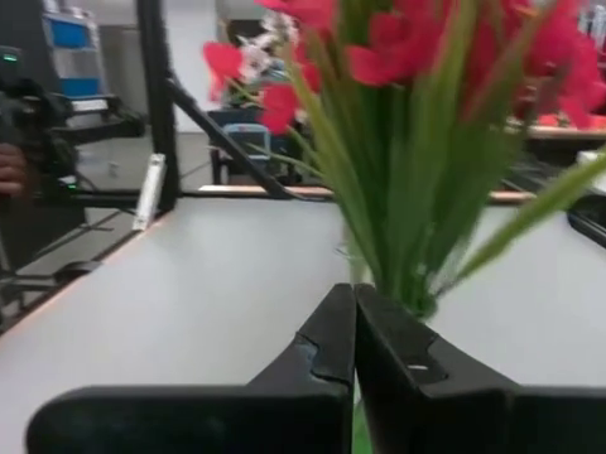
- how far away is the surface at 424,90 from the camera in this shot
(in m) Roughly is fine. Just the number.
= 0.14
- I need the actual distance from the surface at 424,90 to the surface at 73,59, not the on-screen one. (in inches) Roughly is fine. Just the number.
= 182
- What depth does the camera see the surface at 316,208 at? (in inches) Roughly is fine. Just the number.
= 29
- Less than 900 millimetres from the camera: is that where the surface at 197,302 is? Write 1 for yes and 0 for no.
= 1
